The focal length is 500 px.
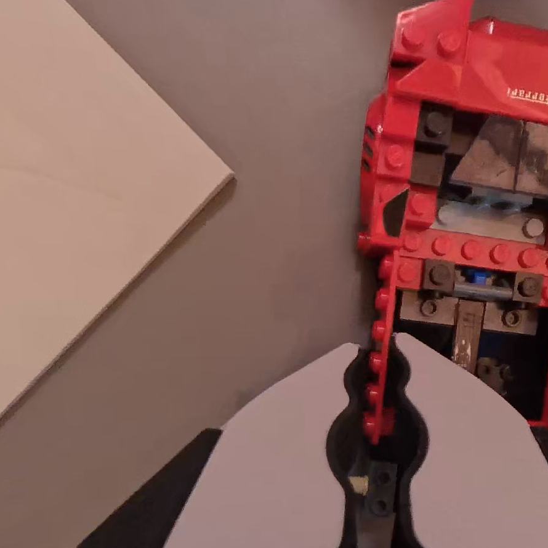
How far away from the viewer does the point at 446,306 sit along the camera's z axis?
0.427ft

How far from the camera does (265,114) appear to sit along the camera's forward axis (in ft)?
0.499

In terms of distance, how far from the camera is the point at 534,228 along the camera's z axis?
0.124m

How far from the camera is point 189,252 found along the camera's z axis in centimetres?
15.2

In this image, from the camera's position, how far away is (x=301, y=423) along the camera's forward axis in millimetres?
94

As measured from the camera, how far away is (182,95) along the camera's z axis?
0.154 meters

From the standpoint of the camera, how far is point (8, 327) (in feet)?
0.508

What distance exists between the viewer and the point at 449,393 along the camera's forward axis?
9.5 centimetres
